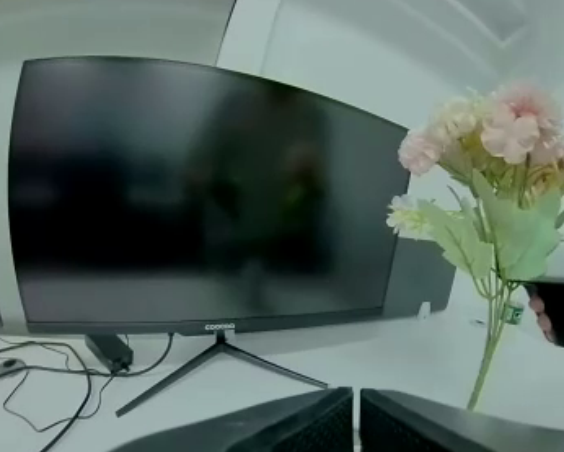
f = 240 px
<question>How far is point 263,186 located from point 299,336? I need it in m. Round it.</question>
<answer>0.35 m</answer>
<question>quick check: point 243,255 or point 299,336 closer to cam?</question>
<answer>point 243,255</answer>
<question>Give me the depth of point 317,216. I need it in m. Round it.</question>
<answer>0.38 m</answer>
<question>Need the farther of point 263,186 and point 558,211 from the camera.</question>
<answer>point 263,186</answer>
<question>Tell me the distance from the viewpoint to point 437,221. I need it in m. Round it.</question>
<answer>0.14 m</answer>
